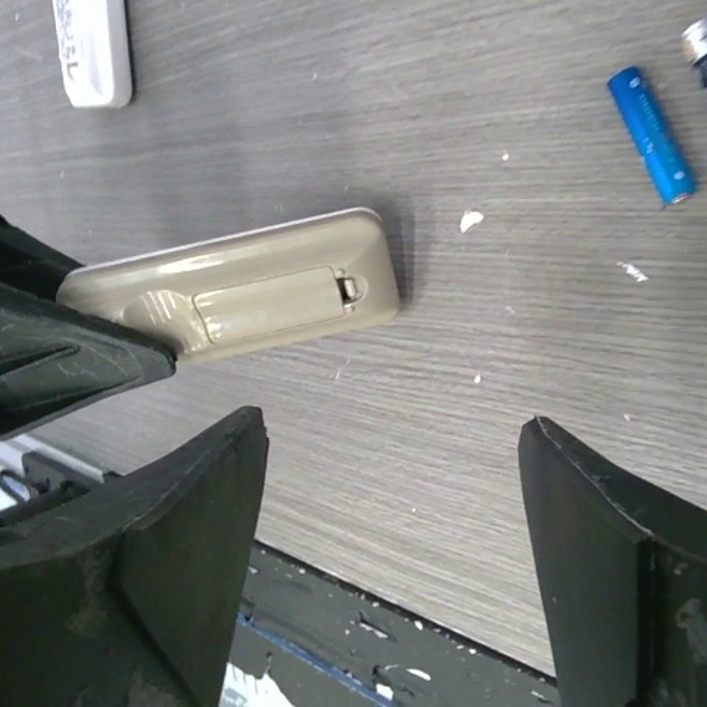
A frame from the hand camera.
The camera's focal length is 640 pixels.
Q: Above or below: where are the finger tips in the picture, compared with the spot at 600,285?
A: below
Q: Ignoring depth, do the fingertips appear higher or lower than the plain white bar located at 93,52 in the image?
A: lower
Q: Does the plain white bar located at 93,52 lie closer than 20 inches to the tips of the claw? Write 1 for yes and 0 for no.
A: 1
